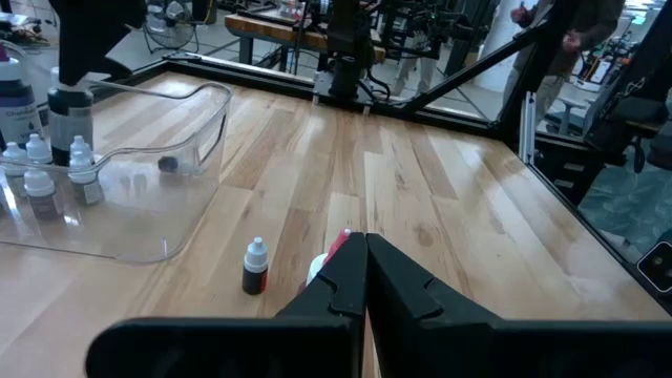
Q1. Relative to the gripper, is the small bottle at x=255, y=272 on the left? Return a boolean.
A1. True

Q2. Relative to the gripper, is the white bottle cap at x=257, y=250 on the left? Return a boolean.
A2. True

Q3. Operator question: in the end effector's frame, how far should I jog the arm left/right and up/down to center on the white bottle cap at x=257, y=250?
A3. 71 millimetres left, then 72 millimetres down

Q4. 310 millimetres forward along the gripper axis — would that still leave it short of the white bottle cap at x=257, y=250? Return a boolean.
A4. False

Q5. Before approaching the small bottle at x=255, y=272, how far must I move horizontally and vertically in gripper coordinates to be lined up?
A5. 74 millimetres left, then 90 millimetres down

